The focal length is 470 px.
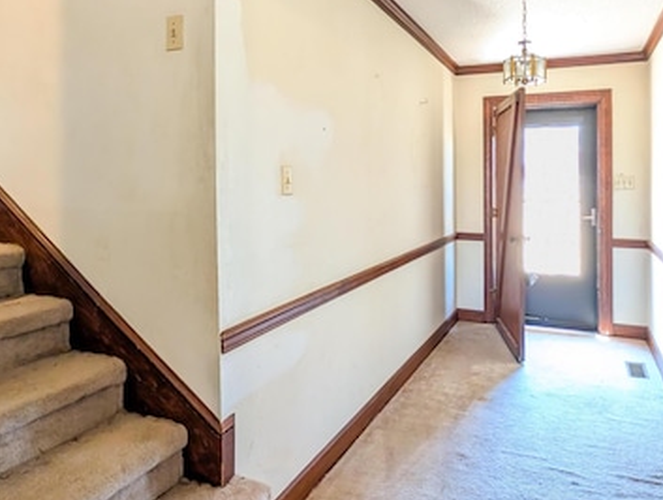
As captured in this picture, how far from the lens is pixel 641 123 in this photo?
3337mm

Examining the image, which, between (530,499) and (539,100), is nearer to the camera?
(530,499)

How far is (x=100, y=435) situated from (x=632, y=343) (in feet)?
11.8

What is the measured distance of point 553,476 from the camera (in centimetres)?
210

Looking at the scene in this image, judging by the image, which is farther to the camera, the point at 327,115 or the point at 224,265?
the point at 327,115

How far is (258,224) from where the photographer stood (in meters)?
1.76

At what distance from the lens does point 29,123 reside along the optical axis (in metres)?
1.99

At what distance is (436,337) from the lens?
378cm

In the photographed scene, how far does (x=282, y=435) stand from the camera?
6.55 ft

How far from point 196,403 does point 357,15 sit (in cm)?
190

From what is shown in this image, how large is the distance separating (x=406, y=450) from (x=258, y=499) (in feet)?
3.19

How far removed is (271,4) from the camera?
1.71 metres

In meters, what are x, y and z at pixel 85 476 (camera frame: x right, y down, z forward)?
(-0.64, 0.60, 1.53)

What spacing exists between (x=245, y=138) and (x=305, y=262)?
1.98 feet

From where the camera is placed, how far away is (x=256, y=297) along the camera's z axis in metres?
1.78

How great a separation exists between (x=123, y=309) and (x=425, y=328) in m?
2.26

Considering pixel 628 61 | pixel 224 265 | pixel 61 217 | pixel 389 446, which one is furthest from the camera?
pixel 628 61

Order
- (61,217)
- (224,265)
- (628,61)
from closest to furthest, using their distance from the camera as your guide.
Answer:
(224,265) → (61,217) → (628,61)

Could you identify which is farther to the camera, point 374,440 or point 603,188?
point 603,188

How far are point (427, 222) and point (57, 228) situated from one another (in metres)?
2.34

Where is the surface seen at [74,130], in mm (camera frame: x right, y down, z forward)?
(-907, -453, 1874)

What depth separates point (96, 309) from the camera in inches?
74.8

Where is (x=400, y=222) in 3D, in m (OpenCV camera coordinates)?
(0.47, -0.19, 3.05)
